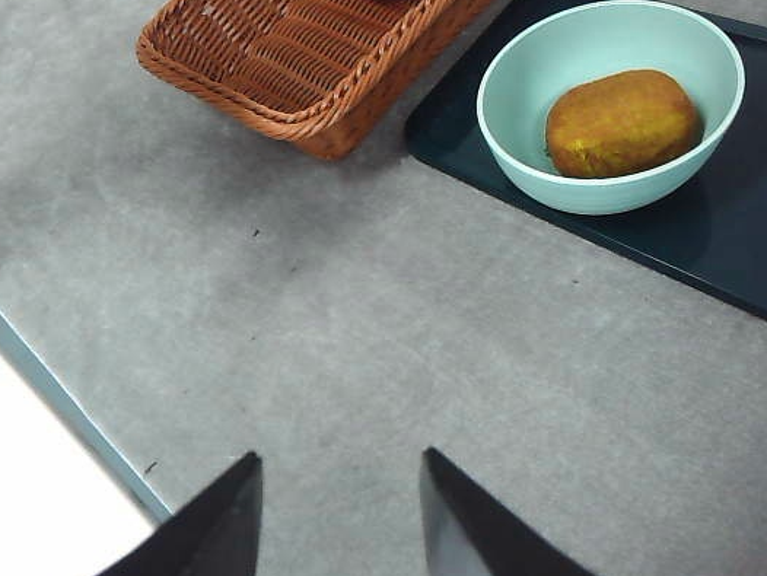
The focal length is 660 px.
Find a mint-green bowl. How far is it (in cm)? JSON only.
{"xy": [586, 43], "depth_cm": 36.1}
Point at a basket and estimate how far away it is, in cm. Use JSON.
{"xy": [286, 47], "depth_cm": 48.9}
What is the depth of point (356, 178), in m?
0.42
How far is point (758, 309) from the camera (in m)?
0.30
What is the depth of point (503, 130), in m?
0.35
